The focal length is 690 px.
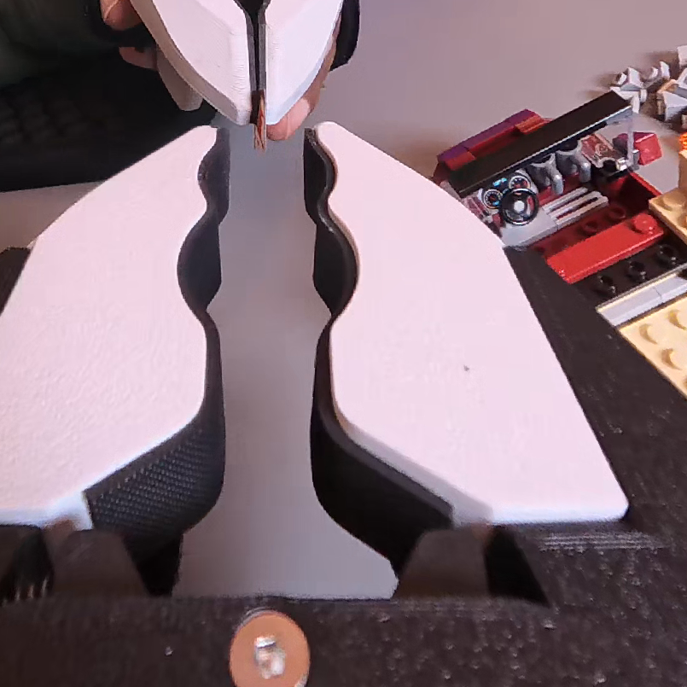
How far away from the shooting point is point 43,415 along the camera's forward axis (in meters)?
0.073

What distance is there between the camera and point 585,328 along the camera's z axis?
88mm

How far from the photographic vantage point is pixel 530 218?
19.4 cm

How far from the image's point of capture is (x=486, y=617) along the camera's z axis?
0.060 meters

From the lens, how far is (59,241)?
9.1 cm

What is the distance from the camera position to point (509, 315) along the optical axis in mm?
88

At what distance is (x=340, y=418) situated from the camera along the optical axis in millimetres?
76

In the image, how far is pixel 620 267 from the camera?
0.179 metres
